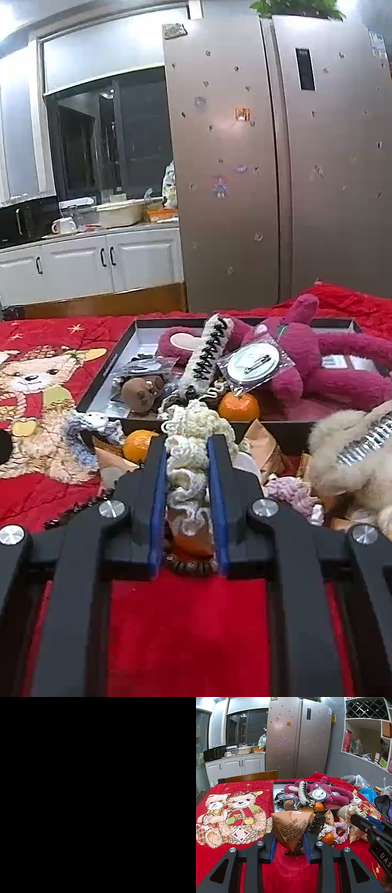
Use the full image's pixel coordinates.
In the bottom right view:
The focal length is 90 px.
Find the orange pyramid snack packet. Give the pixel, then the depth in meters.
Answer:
(292, 826), 0.090 meters

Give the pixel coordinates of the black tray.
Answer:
[273, 793]

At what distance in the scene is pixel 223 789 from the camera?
389mm

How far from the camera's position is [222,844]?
165 mm

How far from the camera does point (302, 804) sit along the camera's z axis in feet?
1.009

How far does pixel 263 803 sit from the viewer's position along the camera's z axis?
339 millimetres

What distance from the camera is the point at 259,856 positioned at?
0.206ft

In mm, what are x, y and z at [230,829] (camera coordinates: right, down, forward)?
(-186, 99, 211)

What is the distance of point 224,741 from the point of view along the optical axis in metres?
1.371

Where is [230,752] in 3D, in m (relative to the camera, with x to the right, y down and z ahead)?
(-1.215, -0.860, 1.343)

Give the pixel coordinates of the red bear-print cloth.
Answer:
(216, 855)

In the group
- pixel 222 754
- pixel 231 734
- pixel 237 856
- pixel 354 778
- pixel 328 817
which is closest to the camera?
pixel 237 856

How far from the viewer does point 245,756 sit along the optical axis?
1382 mm

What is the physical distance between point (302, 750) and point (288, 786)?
38.99 inches

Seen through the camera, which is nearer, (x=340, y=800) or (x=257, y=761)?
(x=340, y=800)

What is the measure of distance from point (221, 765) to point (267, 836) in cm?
190.9

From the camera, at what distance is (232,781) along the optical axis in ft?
1.833

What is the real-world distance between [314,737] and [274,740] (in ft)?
1.821

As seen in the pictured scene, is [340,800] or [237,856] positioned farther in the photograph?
[340,800]

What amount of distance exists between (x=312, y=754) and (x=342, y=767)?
46.6 cm
